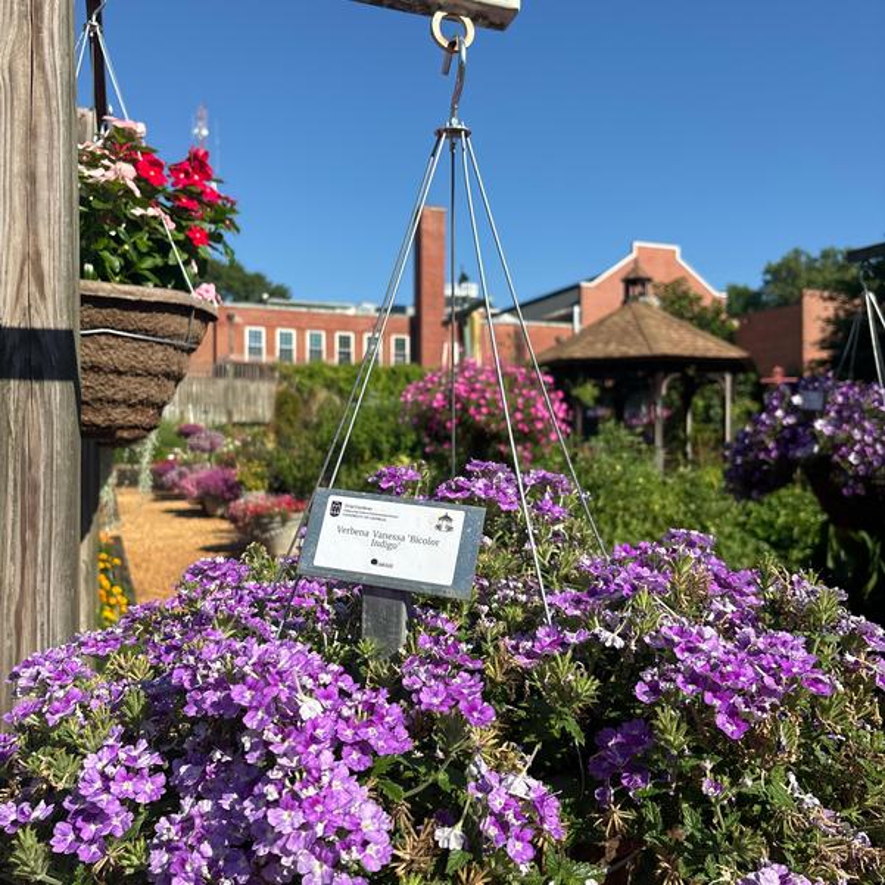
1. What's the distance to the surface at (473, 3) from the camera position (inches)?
52.9 inches
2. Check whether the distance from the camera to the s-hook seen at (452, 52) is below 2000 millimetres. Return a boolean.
true
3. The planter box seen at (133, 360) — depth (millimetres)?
1535 millimetres
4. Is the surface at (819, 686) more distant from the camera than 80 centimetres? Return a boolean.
true
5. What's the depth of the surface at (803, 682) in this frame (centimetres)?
124.0 centimetres
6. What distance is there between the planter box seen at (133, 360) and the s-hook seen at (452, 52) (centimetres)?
55.8 centimetres
